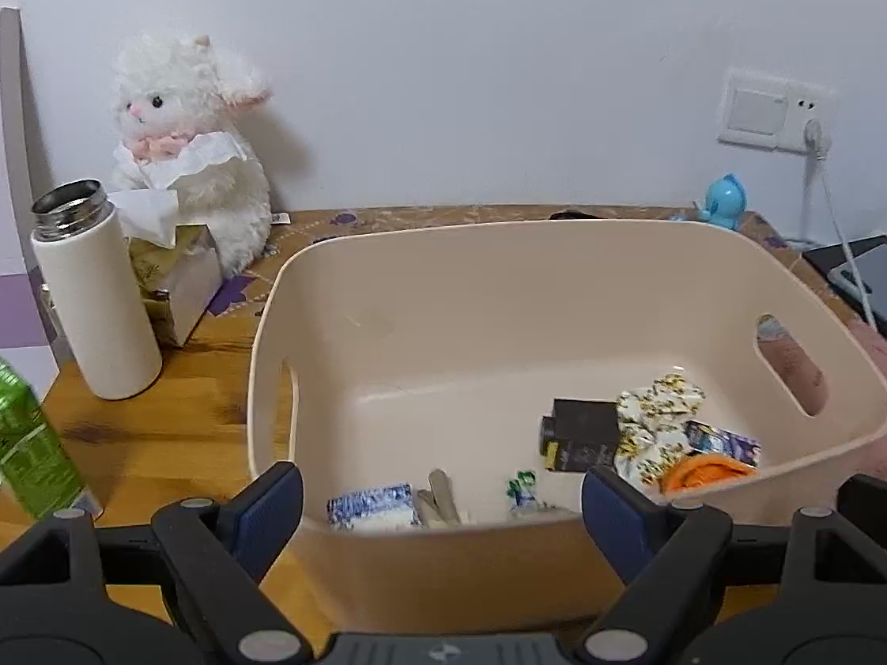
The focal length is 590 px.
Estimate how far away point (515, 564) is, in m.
0.20
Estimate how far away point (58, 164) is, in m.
0.55
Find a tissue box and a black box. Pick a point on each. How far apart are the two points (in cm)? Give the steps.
Tissue box: at (183, 284), depth: about 43.1 cm
Black box: at (579, 446), depth: about 32.3 cm
Gap in the image plane: about 29.9 cm
Depth gap = 43.1 - 32.3 = 10.8 cm
Total distance = sqrt(gap in the image plane^2 + depth gap^2) = sqrt(29.9^2 + 10.8^2) = 31.8 cm
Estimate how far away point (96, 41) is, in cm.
47.6
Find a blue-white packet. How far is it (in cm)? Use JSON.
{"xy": [373, 509], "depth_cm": 30.5}
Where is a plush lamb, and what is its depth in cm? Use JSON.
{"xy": [191, 149], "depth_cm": 44.7}
